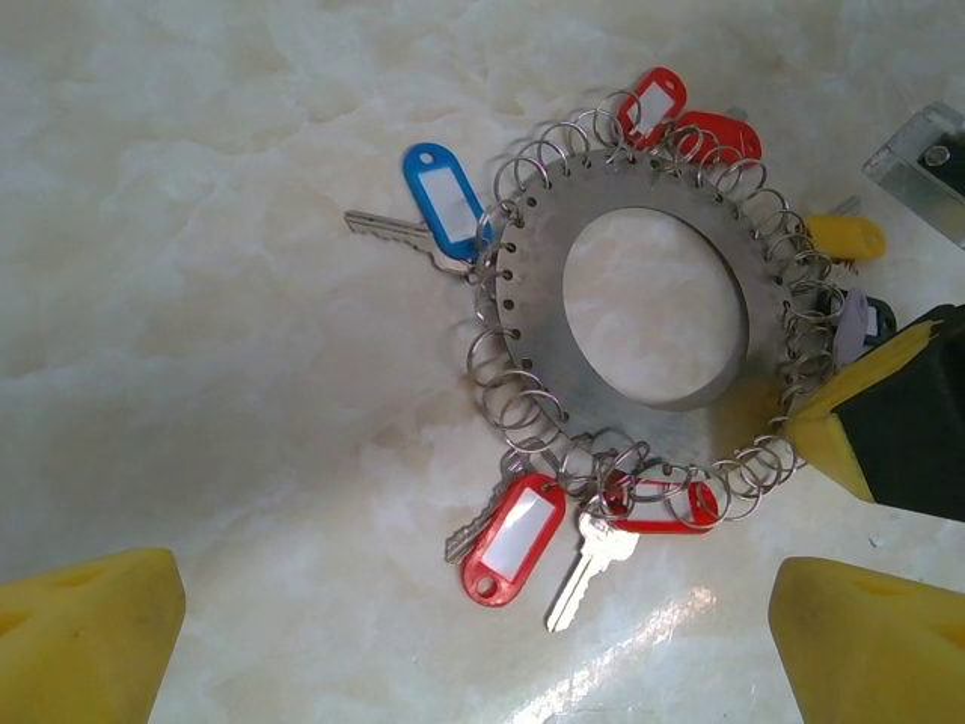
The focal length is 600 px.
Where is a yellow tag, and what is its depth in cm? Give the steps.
Position in the image: (845, 234)
Edge pixels: (845, 216), (845, 261)
Apparent size = 261 - 216 = 45 px
Actual size ~ 2.1 cm
Distance from the camera = focal length * actual size / apparent size = 600 * 2.1 / 45 = 28.0 cm
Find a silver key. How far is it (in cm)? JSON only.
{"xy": [588, 561], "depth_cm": 21.2}
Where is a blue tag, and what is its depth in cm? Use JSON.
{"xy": [442, 196], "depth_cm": 22.5}
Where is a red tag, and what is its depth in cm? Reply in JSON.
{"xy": [513, 540], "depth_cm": 20.3}
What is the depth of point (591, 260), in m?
0.240
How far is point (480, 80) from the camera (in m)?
0.242
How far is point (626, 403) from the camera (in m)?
0.229
